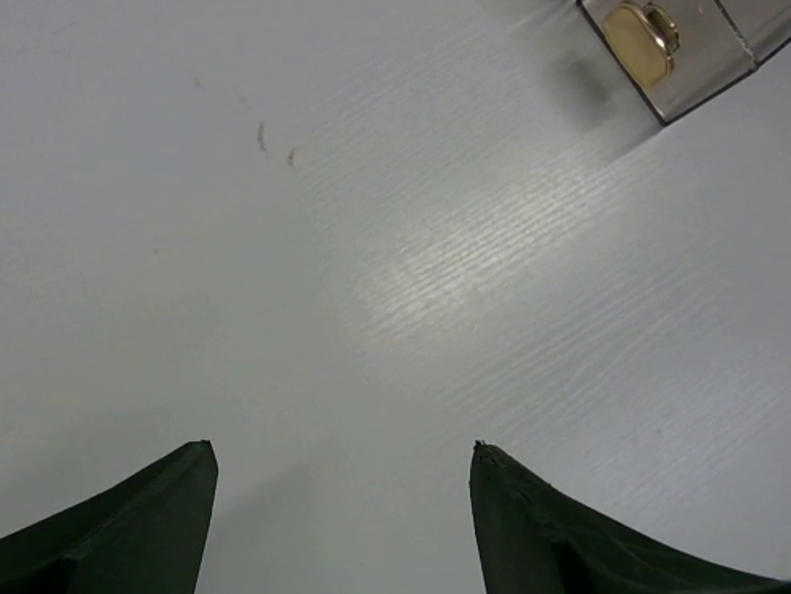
<question>What's the forward offset of the gold stud @ (640, 34) from the fingertips along the tool axis?
A. 31.9 cm
B. 20.9 cm</question>
<answer>B</answer>
<question>How far laterally do the gripper fingers have to travel to be aligned with the gold stud @ (640, 34)?
A. 13.0 cm left
B. 13.0 cm right</question>
<answer>B</answer>
